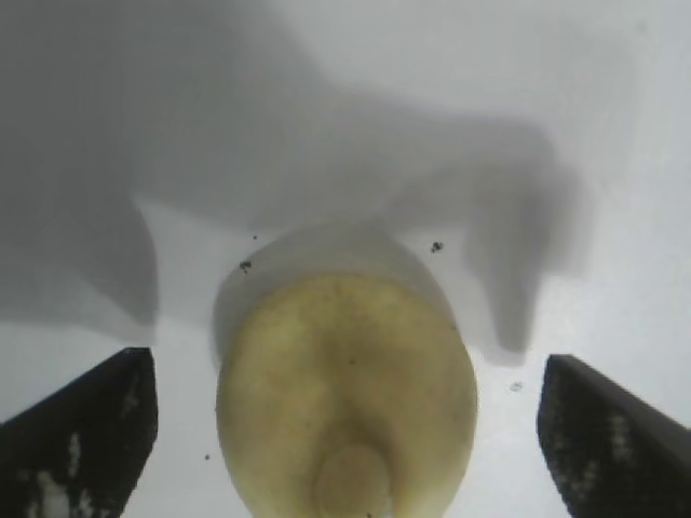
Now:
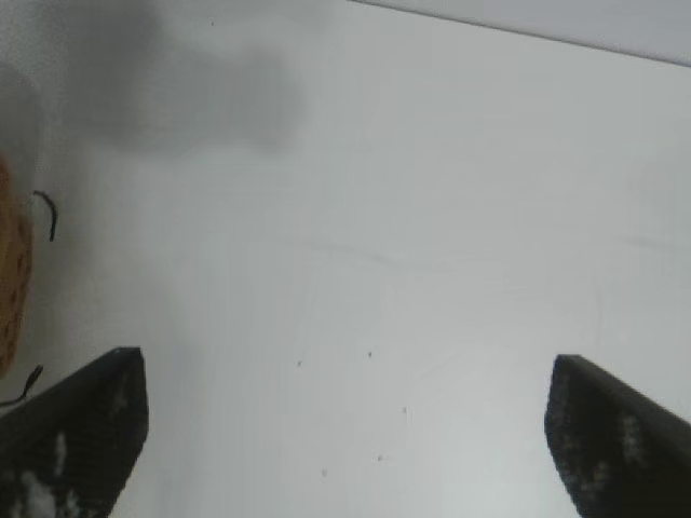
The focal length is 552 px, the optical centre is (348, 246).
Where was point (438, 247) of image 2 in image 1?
out of view
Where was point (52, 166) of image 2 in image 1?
out of view
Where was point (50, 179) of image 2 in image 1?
out of view
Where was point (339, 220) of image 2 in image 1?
out of view
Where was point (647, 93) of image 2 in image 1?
out of view
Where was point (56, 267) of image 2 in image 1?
out of view
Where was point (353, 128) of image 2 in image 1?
out of view
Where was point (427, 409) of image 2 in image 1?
[539, 362]
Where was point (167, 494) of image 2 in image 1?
out of view
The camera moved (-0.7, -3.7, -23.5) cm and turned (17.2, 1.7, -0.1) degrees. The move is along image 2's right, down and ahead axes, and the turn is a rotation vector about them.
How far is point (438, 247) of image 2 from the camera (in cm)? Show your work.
In image 1: out of view, so can't triangulate
Depth by eye ≈ 37.0 cm
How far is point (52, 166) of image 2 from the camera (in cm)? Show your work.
In image 1: out of view, so can't triangulate
Depth by eye ≈ 36.9 cm
